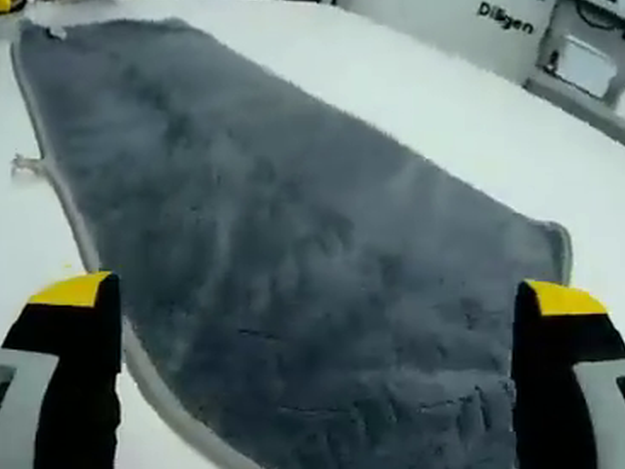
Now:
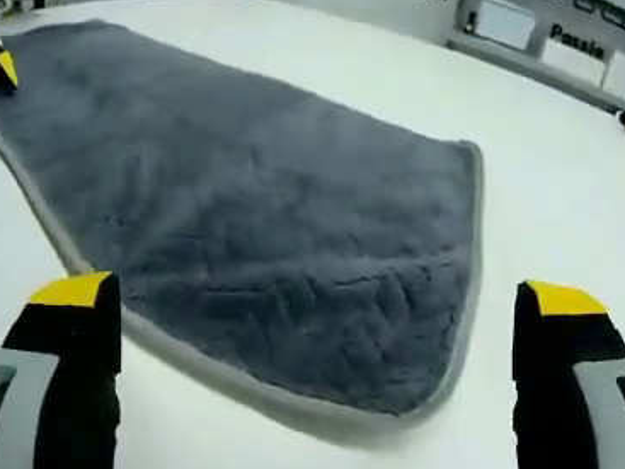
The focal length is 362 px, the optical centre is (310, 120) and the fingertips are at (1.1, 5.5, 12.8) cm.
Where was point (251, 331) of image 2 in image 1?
[318, 448]
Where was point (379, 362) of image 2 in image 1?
out of view
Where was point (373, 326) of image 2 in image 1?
[445, 447]
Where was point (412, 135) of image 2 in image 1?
[507, 212]
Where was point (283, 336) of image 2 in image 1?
[354, 456]
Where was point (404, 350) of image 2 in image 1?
out of view
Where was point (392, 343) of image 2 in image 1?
[462, 466]
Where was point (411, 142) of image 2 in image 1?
[503, 219]
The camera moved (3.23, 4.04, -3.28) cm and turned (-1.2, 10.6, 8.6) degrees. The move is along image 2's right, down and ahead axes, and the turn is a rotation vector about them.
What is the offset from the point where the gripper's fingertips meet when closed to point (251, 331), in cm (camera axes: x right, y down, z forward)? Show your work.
Same point in image 1: (318, 448)
Lens distortion: too large to triangulate
Estimated depth ≈ 14.0 cm
Right of the camera ≈ -2.6 cm
Down from the camera ≈ 9.4 cm
Offset = (right, down, depth) - fingertips = (-2.6, 9.4, 14.0) - (1.1, 5.5, 12.8) = (-3.7, 3.9, 1.2) cm
Is that point where the fingertips would close? no
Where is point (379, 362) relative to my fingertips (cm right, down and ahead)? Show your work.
Same point in image 1: out of view, so can't triangulate
Estimated depth ≈ 13.4 cm
Right of the camera ≈ 3.1 cm
Down from the camera ≈ 10.8 cm
Offset = (right, down, depth) - fingertips = (3.1, 10.8, 13.4) - (1.1, 5.5, 12.8) = (2.0, 5.3, 0.6) cm
Is that point where the fingertips would close? no
